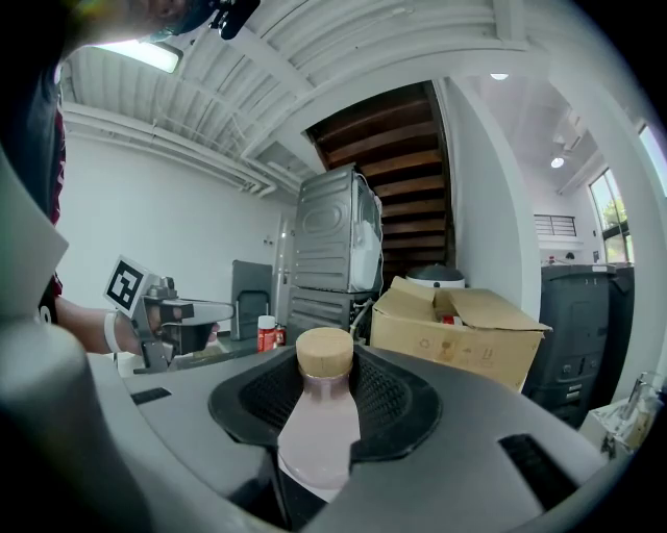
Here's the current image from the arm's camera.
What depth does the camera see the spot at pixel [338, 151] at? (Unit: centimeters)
152.6 centimeters
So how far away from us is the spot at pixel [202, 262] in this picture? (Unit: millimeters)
1692 millimeters
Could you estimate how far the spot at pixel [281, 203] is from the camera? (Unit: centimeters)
266.6 centimeters
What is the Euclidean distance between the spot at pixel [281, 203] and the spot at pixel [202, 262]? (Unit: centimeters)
164.8 centimeters
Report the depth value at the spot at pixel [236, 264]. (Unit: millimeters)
1887 millimeters
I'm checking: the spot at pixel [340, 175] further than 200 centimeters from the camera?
nope
